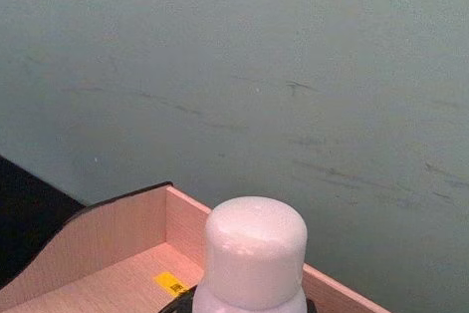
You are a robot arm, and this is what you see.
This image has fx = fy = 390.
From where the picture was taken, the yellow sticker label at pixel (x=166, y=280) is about 27.7 cm away.
